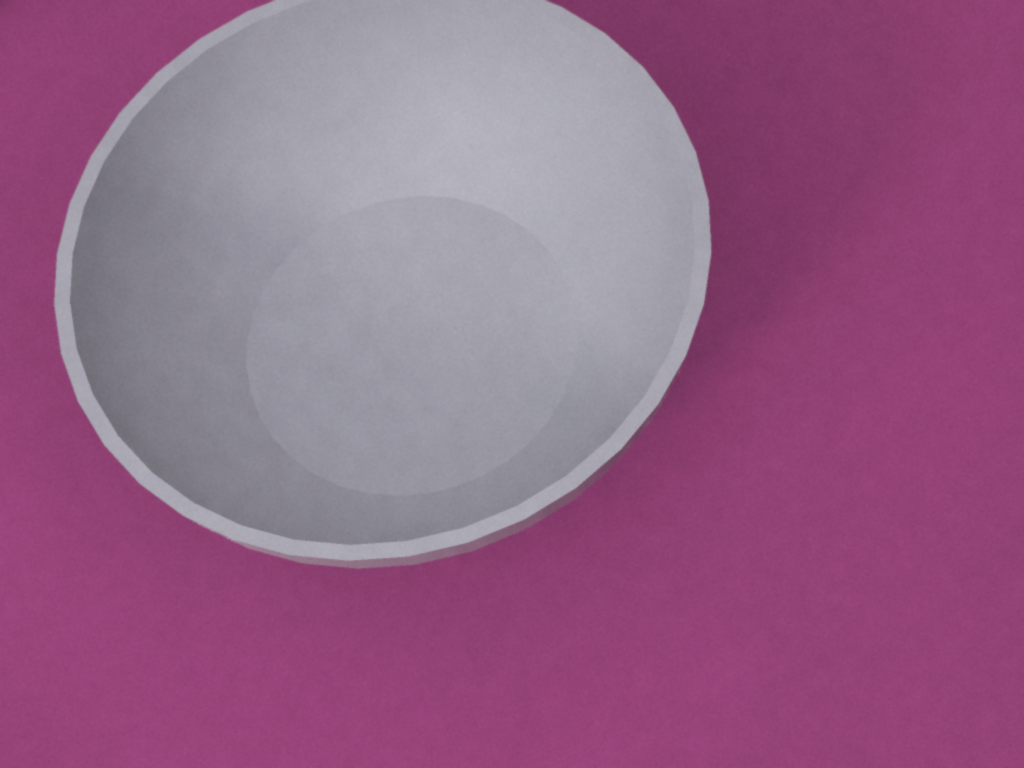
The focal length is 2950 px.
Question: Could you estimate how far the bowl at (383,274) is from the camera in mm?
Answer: approx. 590 mm

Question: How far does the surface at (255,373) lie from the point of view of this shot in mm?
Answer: approx. 584 mm

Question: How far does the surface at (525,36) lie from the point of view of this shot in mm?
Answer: approx. 575 mm

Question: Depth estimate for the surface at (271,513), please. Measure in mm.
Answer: approx. 556 mm

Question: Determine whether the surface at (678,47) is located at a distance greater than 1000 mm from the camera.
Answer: no

